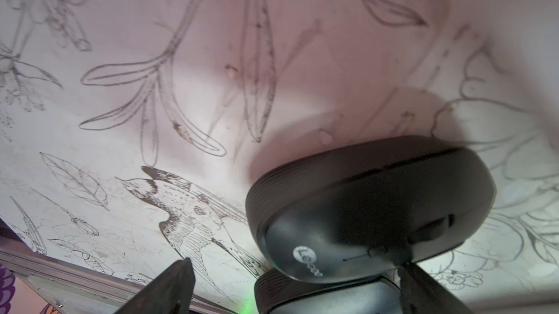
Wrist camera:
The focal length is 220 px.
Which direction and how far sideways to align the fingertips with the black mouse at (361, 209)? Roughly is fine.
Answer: Right: 2 centimetres.
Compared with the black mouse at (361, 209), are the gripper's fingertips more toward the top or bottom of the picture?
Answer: Bottom.
